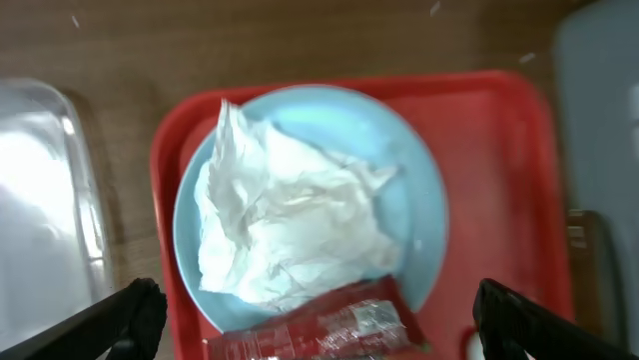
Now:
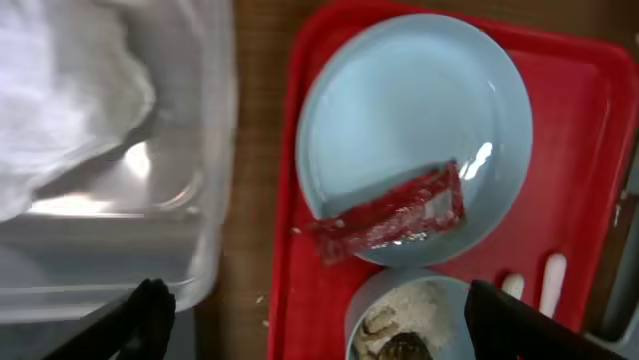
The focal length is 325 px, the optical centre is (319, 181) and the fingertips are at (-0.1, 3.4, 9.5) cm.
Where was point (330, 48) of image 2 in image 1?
[197, 139]
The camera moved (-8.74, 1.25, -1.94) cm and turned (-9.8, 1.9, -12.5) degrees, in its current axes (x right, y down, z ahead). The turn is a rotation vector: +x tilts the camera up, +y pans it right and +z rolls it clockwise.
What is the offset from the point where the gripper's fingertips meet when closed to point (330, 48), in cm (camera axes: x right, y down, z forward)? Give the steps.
In image 1: (197, 139)
Lens distortion: small
With the camera's turn undone = (197, 139) rotated by (9.8, -1.9, 12.5) degrees = (198, 51)
Shift in x = 198 - 330 = -132 px
Pixels from centre = 198 - 319 = -121 px
Depth = (focal length · move right - pixels from centre · move ahead) / shift = (325 · (-8.74) - (-121) · (-1.94)) / (-132) = (-2840.5 - 234.74) / (-132) = -3075.24 / (-132) = 23.3 cm
Right of the camera = (x - centre x) · depth / focal length = (330 - 319) · 23.3 / 325 = 0.8 cm
Down from the camera = (y - centre y) · depth / focal length = (48 - 181) · 23.3 / 325 = -9.5 cm
From the fingertips = (right, down, depth) - fingertips = (0.8, -9.5, 23.3) - (-0.1, 3.4, 9.5) = (0.9, -12.9, 13.8) cm
Would the fingertips close on that exact spot? no
